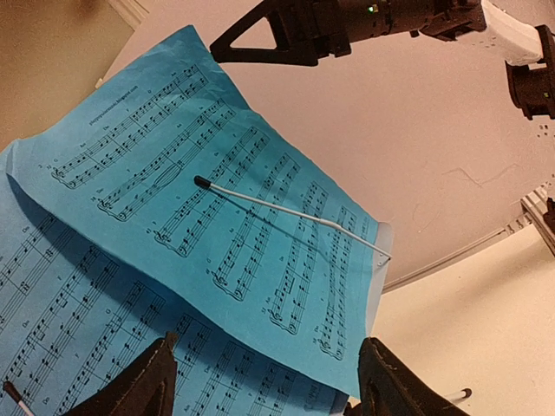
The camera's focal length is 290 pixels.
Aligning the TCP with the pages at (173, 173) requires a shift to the left.
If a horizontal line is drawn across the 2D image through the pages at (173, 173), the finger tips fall below it.
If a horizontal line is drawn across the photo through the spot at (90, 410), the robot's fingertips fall above it.
